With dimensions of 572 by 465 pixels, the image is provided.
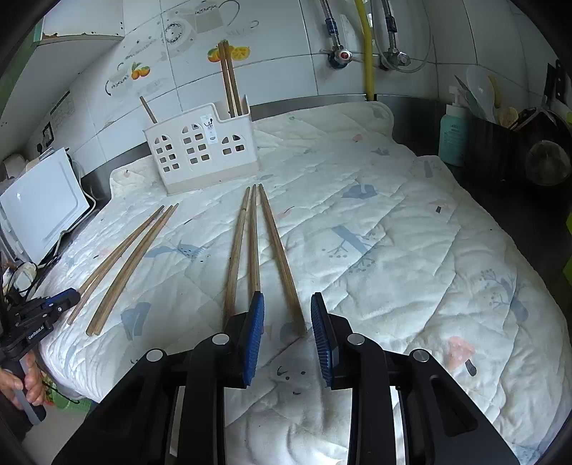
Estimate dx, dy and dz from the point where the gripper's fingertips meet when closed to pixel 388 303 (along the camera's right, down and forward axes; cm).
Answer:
(6.9, 0.4, 0.5)

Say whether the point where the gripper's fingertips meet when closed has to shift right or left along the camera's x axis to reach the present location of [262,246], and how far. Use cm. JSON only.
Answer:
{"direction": "left", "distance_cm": 2.3}

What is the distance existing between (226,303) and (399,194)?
0.226 metres

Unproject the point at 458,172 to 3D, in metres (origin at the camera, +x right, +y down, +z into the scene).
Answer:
(0.316, -0.130, 0.293)

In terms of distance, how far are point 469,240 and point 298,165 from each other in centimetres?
29.2

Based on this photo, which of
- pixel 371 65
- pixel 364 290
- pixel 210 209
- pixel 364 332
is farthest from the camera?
pixel 371 65

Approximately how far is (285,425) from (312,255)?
133mm

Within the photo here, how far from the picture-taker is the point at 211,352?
0.213 feet

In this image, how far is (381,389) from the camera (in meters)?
0.047

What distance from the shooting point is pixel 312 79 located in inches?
15.61

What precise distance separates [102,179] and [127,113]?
251mm

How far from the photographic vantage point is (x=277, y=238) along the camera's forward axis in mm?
206

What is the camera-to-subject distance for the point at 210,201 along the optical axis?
0.317 m

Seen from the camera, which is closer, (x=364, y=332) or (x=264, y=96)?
(x=364, y=332)

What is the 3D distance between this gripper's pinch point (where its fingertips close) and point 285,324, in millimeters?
20

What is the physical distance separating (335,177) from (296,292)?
20.6cm

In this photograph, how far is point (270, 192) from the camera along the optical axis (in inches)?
11.82

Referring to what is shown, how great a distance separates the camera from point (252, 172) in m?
0.372

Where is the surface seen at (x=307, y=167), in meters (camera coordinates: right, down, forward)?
(0.037, -0.129, 0.357)

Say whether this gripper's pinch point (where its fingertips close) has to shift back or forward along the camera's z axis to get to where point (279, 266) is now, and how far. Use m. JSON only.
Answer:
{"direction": "forward", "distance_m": 0.054}

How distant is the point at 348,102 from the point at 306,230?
370 millimetres

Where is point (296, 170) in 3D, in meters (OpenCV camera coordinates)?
(0.019, -0.122, 0.352)

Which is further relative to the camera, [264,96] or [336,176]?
[264,96]

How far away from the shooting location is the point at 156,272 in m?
0.206

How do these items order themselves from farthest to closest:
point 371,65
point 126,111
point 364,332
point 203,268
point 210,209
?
point 126,111
point 371,65
point 210,209
point 203,268
point 364,332

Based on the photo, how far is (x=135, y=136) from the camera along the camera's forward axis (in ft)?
1.532

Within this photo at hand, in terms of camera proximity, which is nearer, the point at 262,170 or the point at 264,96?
the point at 262,170
